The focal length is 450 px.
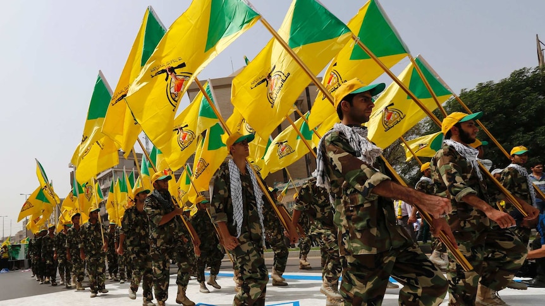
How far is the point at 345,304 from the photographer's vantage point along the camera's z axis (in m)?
3.12

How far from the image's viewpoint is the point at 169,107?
6.41 meters

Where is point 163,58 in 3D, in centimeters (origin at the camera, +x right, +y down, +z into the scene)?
(-155, -134, 634)

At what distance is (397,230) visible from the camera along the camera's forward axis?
3.11 m

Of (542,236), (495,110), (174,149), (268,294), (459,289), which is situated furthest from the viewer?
(495,110)

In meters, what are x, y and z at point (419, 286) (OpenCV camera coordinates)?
(1.01, 0.92, 3.08)

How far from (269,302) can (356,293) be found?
408 cm

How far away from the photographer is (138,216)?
896 cm

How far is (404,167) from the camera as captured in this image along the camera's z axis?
103ft

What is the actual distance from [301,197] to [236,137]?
1.68 meters

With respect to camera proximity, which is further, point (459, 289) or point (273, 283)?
point (273, 283)

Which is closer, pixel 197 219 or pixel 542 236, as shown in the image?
pixel 542 236

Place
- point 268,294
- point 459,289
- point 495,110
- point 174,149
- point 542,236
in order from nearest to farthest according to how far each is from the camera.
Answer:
point 459,289, point 542,236, point 268,294, point 174,149, point 495,110

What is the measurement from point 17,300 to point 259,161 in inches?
282

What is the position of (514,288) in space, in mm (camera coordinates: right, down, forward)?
(3316, 1859, 6098)

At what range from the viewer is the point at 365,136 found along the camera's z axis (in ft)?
10.9

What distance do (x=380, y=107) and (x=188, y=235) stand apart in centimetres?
537

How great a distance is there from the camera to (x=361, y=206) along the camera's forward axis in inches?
122

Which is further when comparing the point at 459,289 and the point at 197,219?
the point at 197,219

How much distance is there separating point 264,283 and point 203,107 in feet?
20.7

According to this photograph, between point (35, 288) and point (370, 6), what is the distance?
46.5 ft

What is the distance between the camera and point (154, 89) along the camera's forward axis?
6.30m

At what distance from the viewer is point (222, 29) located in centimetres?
655
